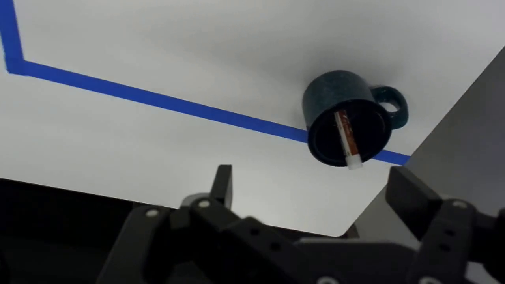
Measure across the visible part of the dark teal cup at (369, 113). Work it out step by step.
Actual size ≈ 12.8 cm
Edges: (306, 123), (407, 108)
Size in the image = sqrt((407 - 306)^2 + (123 - 108)^2) = 102 px
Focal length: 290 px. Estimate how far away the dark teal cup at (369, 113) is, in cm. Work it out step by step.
Distance from the camera = focal length * actual size / size in the image = 290 * 12.8 / 102 = 36.4 cm
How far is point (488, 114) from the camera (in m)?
0.806
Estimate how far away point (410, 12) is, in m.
0.347
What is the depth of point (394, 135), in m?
0.461
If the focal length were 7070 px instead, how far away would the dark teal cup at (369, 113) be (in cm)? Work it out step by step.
Distance from the camera = focal length * actual size / size in the image = 7070 * 12.8 / 102 = 887.2 cm
